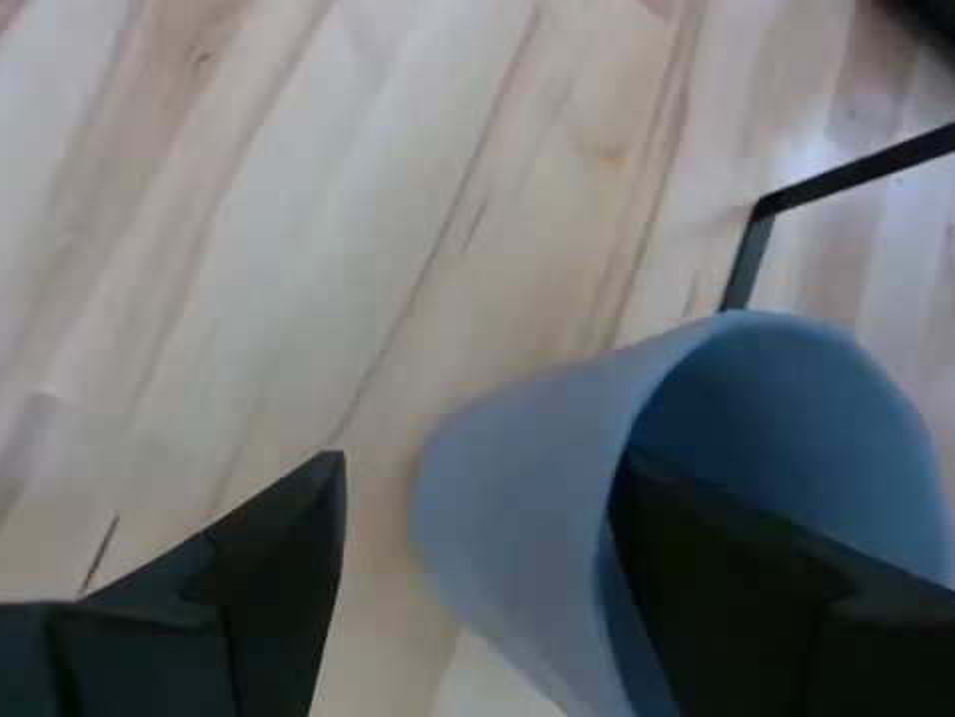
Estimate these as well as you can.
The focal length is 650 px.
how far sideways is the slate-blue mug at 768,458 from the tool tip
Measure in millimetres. 69 mm to the right.
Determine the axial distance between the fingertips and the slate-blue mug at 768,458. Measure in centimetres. About 3.2 cm.
